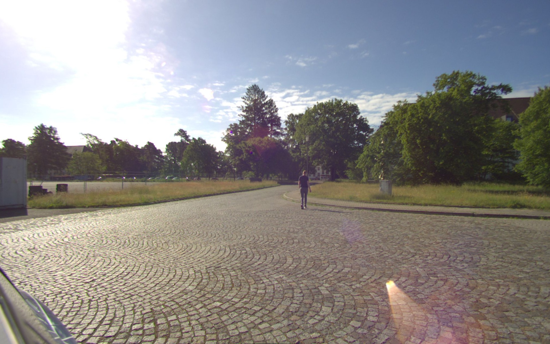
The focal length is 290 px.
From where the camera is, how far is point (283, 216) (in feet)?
38.2

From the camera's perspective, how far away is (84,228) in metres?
9.09

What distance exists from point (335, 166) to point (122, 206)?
49898mm

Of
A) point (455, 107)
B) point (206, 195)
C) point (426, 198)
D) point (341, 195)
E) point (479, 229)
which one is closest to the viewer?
point (479, 229)

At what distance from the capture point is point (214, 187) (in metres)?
34.0

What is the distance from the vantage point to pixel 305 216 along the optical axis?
452 inches

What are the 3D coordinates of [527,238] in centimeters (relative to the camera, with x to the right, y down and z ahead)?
(641, 163, 714)

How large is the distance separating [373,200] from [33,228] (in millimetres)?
15126

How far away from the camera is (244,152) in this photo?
7049cm

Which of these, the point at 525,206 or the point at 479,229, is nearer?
the point at 479,229

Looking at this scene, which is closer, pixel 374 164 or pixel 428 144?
pixel 428 144

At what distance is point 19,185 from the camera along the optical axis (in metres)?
14.7

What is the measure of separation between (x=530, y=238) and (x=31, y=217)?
17236 mm

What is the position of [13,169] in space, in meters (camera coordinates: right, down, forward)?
(-13.02, -0.06, 14.43)

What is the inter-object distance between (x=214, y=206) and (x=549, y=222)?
45.8 ft

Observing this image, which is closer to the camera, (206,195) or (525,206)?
(525,206)

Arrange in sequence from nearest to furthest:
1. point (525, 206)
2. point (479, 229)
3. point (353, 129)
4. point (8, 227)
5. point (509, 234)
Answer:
point (509, 234) → point (479, 229) → point (8, 227) → point (525, 206) → point (353, 129)

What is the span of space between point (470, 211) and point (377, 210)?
12.1ft

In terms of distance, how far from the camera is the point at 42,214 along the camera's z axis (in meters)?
12.9

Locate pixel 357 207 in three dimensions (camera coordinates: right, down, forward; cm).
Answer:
(454, 183, 1494)

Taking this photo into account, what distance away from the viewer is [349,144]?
2396 inches

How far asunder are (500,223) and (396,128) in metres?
23.2

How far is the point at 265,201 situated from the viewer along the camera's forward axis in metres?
20.0
